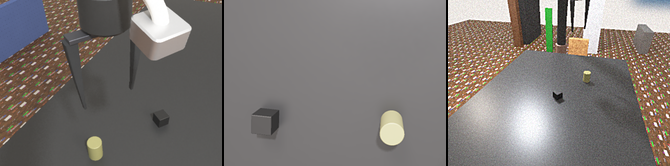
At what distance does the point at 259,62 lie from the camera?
1.425 feet

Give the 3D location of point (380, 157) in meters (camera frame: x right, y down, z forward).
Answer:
(0.078, 0.127, 0.436)

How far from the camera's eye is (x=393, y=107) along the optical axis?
1.342ft

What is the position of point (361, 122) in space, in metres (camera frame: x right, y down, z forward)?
(0.045, 0.065, 0.426)

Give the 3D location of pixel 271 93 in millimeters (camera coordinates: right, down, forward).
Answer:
(-102, 17, 445)

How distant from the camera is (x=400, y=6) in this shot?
1.201 feet

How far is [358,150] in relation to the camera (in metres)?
0.44

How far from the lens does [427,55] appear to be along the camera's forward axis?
1.235ft

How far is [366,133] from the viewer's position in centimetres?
43.0

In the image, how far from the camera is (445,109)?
392 mm

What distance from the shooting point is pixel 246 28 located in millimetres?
423

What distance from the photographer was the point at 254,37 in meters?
0.42
